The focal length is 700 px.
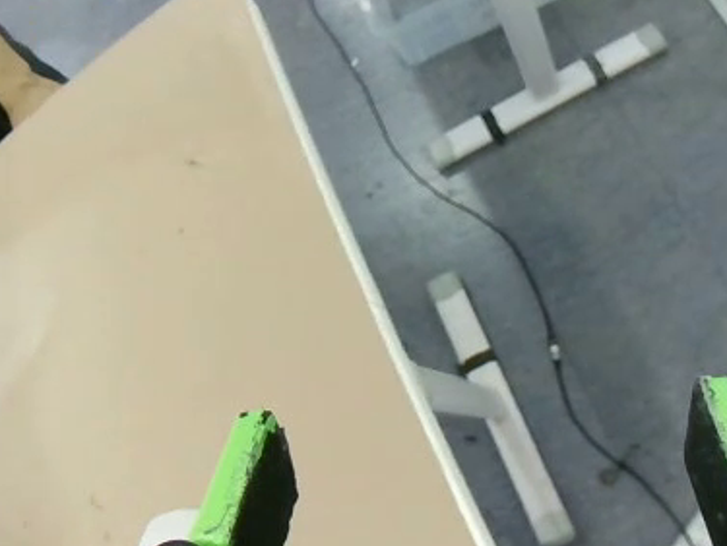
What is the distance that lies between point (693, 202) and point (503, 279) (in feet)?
1.293

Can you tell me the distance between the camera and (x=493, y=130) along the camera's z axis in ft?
4.532

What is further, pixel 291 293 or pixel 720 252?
pixel 720 252

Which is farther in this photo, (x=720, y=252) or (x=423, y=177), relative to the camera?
(x=423, y=177)

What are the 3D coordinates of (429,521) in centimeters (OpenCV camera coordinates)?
(3.0, 12.4, 33.4)

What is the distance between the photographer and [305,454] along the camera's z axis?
14.48 inches

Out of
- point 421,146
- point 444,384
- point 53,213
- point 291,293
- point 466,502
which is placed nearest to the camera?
point 466,502

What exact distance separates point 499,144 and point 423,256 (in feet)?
0.902

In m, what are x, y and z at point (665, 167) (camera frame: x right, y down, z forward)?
(0.574, -0.201, 1.243)

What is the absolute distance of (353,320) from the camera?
0.374 m

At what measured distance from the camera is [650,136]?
1.269m

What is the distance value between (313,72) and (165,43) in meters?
1.151

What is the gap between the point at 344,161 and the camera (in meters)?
1.509

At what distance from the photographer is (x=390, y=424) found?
35.3 centimetres

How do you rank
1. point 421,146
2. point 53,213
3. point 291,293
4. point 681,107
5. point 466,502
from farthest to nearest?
point 421,146 → point 681,107 → point 53,213 → point 291,293 → point 466,502

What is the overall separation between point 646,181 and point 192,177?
1.045 m

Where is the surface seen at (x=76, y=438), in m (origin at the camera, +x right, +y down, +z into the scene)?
(-0.192, 0.110, 0.434)

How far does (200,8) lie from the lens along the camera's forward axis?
478 millimetres

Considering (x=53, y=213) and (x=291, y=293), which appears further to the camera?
(x=53, y=213)

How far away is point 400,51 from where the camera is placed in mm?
1464

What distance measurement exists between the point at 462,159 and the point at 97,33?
1.197 m

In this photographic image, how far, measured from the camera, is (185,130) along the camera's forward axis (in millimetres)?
453

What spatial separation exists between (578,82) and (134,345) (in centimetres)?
115.2
